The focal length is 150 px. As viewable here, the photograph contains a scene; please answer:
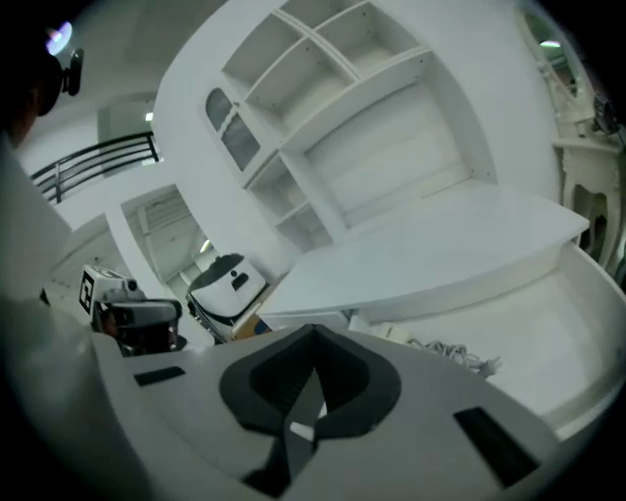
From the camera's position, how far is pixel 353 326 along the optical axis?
311mm

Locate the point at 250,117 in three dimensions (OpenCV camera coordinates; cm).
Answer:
(-27.7, -57.3, 48.4)

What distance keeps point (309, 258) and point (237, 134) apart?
73.1 centimetres

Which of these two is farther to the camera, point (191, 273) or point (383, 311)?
point (191, 273)

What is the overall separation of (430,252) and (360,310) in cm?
22.3

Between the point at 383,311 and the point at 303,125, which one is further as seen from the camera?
the point at 303,125

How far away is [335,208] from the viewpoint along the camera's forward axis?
768 mm

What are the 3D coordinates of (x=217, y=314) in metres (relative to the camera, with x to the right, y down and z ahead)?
(-0.673, 0.451, 0.867)

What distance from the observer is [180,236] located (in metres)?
2.584

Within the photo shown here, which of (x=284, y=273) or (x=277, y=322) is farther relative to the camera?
(x=284, y=273)

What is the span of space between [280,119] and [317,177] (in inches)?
15.28

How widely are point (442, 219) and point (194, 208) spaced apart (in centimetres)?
220.9

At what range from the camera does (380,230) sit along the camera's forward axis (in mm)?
564

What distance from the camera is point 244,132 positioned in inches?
21.43

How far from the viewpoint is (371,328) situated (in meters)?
0.362

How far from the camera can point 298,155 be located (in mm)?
660

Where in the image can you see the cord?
(456, 353)

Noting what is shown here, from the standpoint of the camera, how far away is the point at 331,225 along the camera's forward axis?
2.161 feet
